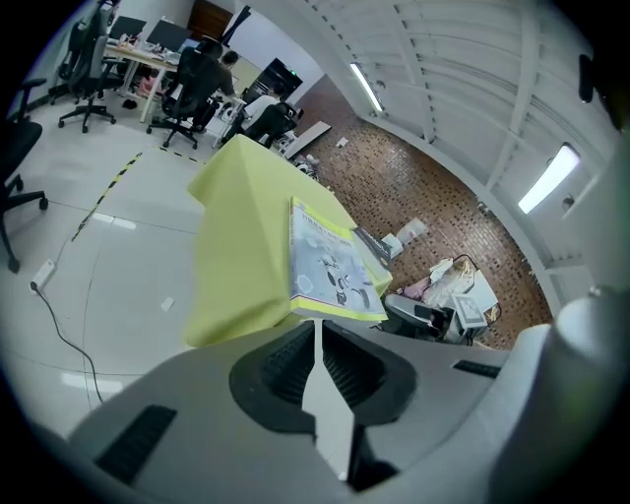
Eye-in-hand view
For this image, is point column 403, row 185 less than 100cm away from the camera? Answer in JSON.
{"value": false}
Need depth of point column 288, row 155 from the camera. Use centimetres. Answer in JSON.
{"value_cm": 428.3}
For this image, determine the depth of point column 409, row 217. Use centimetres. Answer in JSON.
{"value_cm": 240.7}
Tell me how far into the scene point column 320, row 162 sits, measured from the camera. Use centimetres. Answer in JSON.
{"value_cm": 395.6}
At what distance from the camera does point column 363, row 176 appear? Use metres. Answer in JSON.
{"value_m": 3.077}
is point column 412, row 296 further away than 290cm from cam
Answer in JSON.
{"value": false}
